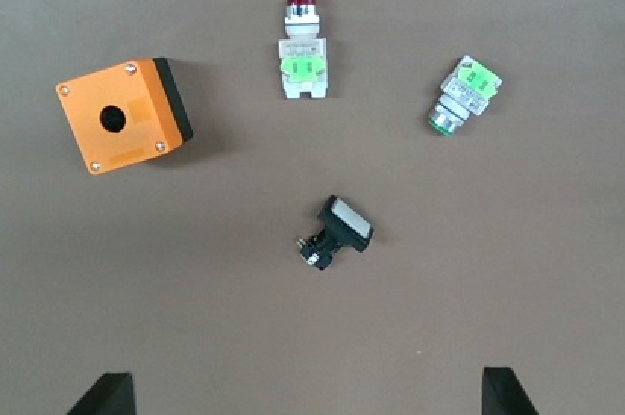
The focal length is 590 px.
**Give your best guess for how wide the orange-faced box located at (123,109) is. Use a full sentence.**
The physical width of the orange-faced box located at (123,109) comes out to 8.9 cm.

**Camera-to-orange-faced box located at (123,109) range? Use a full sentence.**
The distance between the camera and the orange-faced box located at (123,109) comes out to 45.7 cm.

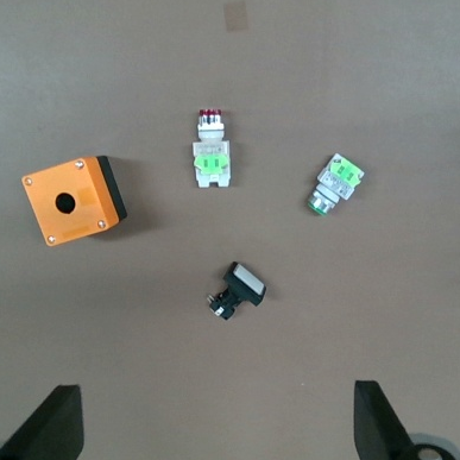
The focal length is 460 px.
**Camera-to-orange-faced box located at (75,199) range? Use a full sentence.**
The distance between the camera and the orange-faced box located at (75,199) comes out to 46.6 cm.

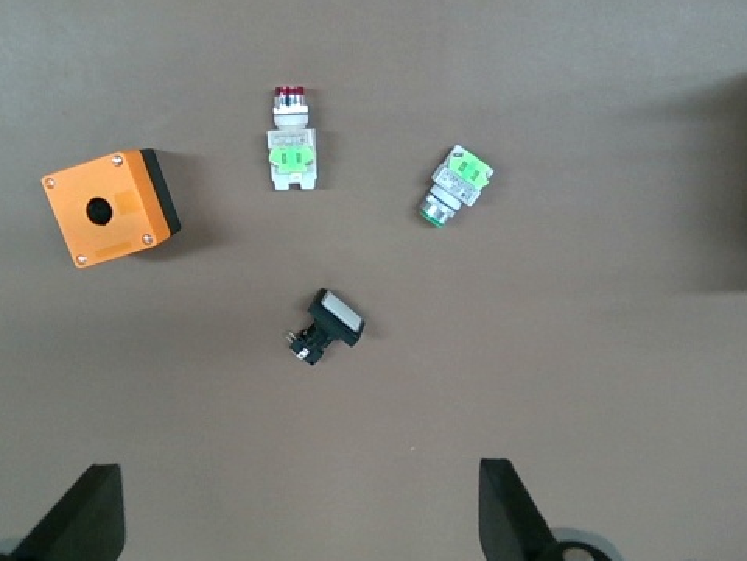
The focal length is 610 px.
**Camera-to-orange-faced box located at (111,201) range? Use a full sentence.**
The distance between the camera and the orange-faced box located at (111,201) comes out to 46.2 cm.

